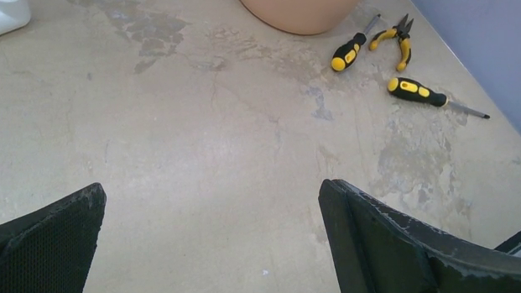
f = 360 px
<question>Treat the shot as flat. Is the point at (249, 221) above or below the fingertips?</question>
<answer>below</answer>
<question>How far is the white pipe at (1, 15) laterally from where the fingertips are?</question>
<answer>left: 251 mm</answer>
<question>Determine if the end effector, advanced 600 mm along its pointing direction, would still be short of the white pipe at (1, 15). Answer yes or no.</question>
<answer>no</answer>
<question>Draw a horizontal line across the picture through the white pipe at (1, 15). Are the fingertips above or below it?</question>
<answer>below</answer>
